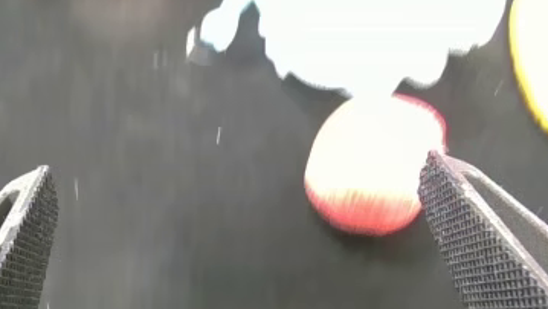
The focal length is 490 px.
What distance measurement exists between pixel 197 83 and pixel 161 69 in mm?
29

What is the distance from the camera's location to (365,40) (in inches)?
12.46

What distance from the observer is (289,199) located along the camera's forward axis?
30.7 centimetres

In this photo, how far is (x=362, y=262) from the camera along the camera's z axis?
0.954ft

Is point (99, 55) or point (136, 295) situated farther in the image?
point (99, 55)

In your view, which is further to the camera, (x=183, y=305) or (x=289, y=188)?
(x=289, y=188)

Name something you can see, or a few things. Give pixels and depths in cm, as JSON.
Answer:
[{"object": "peach", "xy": [371, 165], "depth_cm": 25.6}, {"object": "pouf", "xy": [367, 11], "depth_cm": 31.1}]

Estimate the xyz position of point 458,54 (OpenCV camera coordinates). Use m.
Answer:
(0.133, -0.072, 0.392)

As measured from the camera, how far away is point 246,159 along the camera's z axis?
31.8cm

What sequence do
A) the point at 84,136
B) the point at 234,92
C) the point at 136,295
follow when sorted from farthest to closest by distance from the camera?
the point at 234,92
the point at 84,136
the point at 136,295

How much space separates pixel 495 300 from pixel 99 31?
0.335 meters

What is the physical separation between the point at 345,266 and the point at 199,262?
8.4 centimetres

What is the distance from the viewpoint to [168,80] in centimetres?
34.4

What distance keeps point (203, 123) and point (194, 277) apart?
10.7 cm

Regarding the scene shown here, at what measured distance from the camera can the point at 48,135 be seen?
307 mm

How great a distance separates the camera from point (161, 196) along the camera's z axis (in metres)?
0.295

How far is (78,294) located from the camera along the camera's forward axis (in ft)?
0.835

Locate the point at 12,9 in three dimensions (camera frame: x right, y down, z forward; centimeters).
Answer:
(-20.1, -11.2, 36.2)
